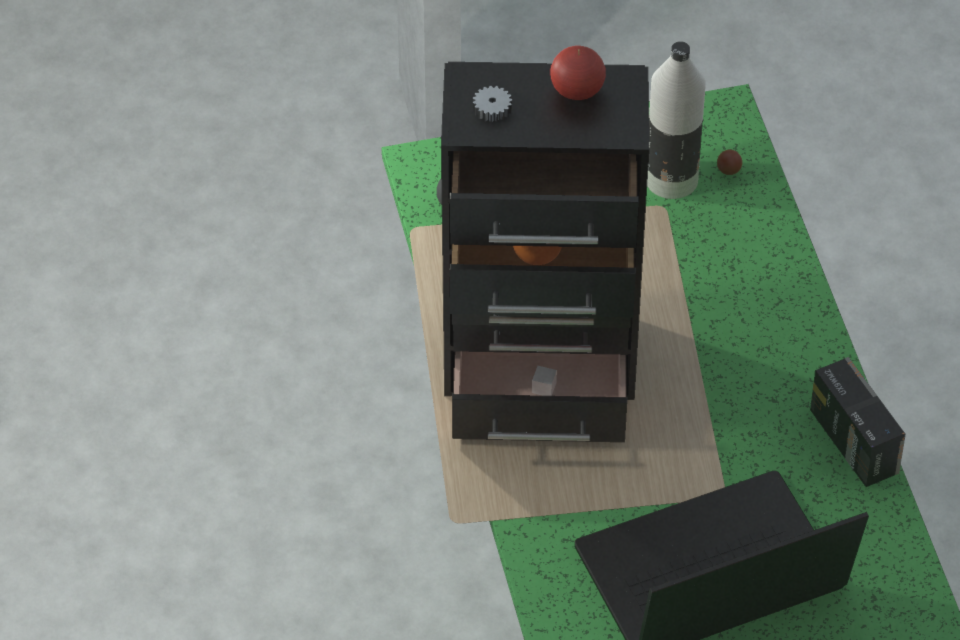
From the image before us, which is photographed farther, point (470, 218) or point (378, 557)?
point (378, 557)

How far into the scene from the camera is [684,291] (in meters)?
5.27

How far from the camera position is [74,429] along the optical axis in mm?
6269

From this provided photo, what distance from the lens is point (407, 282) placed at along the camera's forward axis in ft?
21.35

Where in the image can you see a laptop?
[710, 542]

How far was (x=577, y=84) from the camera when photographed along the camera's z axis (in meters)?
4.69

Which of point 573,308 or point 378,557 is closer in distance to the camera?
point 573,308

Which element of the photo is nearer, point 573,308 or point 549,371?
point 573,308

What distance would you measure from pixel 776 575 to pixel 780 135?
2.16m

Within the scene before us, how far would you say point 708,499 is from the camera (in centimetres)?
498.7

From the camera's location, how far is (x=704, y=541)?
4936 mm

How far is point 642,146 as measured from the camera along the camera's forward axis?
15.368ft

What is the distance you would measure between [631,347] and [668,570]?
0.36 m

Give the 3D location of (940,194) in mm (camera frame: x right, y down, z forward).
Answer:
(944, -257, 6661)

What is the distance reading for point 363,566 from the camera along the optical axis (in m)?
6.06

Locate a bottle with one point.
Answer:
[675,125]

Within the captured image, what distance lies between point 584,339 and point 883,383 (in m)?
1.51

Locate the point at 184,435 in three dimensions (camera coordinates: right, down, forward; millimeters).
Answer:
(-569, 223, 6260)

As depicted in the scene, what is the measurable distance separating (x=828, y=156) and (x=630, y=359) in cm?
179.5
